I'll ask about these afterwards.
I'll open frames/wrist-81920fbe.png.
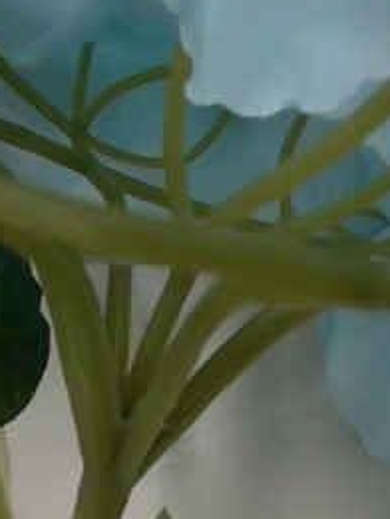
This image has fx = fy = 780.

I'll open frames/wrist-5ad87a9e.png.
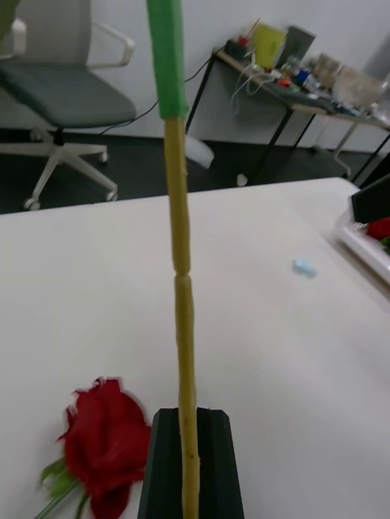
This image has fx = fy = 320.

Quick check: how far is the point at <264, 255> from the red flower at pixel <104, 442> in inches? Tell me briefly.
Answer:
About 16.0 inches apart.
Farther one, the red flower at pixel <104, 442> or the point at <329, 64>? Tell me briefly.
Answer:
The point at <329, 64> is further away.
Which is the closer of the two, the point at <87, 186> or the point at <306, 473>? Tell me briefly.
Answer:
Should be the point at <306, 473>.
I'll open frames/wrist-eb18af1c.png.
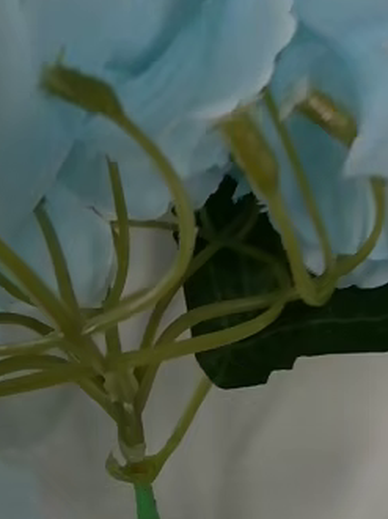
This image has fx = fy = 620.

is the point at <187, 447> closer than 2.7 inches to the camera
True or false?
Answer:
False.
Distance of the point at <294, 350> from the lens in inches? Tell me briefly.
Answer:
The depth is 5.3 inches.
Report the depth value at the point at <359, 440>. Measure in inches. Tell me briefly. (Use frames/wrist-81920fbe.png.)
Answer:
4.6 inches.
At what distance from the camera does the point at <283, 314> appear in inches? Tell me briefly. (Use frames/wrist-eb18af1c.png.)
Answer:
5.2 inches, roughly.
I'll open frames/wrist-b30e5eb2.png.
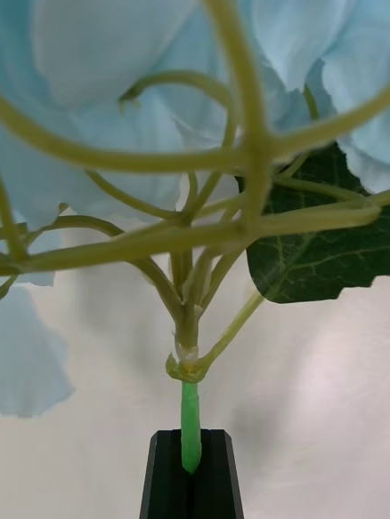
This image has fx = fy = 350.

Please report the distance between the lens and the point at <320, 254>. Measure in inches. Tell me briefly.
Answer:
It's 4.0 inches away.
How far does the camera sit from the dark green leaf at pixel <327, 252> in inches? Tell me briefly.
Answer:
4.0 inches from the camera.
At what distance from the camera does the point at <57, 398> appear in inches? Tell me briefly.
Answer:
Depth: 5.5 inches.
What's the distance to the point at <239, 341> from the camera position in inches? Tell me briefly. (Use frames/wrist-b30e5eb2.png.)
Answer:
It's about 4.8 inches away.
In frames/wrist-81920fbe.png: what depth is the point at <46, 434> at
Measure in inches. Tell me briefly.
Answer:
4.5 inches from the camera.
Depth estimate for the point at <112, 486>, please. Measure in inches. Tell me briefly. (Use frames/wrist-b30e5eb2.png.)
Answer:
5.8 inches, roughly.
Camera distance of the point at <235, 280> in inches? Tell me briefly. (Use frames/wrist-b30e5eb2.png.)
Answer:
I'd estimate 4.5 inches.
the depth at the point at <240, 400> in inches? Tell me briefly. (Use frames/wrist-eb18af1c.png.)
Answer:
The camera is 5.5 inches from the point at <240, 400>.
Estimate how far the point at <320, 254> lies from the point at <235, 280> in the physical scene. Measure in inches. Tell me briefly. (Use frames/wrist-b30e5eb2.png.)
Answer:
That's roughly 1.1 inches.
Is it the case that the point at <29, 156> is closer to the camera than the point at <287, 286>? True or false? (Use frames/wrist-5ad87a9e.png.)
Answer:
False.
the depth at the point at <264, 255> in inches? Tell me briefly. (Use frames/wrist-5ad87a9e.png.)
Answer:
The camera is 21.9 inches from the point at <264, 255>.
